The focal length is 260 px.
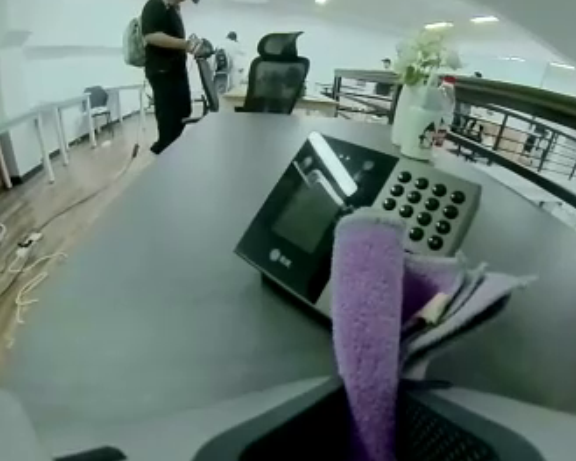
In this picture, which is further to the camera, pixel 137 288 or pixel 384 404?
pixel 137 288

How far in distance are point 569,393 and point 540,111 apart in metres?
0.715

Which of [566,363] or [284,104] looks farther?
[284,104]

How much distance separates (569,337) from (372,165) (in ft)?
0.829

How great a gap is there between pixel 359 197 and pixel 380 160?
0.034 metres

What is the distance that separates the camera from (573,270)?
0.747ft

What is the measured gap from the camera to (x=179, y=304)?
21.5 centimetres

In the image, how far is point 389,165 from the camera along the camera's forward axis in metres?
0.182

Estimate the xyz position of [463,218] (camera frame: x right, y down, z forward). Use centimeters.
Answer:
(10.8, -0.9, 14.0)

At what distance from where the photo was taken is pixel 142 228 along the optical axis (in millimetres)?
314

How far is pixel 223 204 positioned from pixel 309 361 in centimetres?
25.3

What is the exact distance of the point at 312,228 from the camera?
0.652 ft

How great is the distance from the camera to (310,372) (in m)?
0.160

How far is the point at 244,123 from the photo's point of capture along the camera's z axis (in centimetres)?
86.0

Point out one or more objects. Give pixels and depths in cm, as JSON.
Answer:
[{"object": "purple cloth", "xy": [373, 328], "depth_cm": 9.3}]

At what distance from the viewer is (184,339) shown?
186 millimetres

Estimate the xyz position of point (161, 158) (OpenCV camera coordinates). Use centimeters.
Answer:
(-25.9, -14.3, 54.2)

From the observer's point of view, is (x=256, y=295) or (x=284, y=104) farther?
(x=284, y=104)
